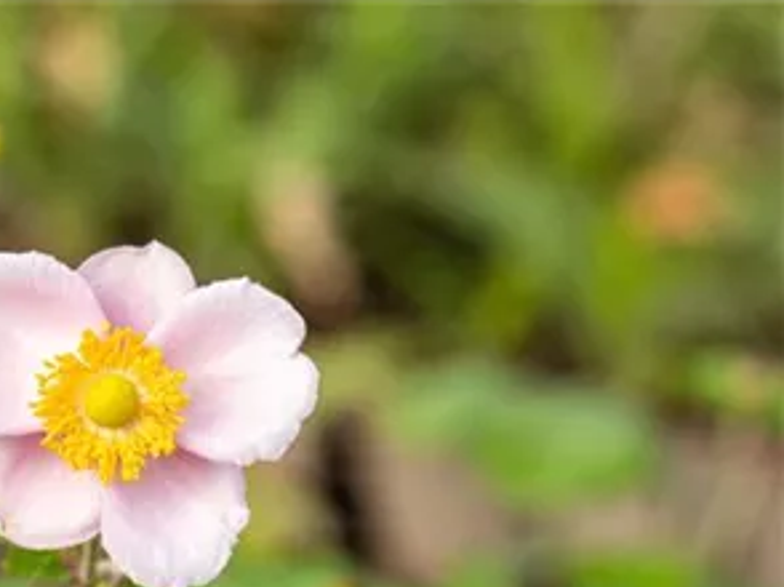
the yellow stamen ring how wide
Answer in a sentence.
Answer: For the yellow stamen ring, the width is 2.2cm.
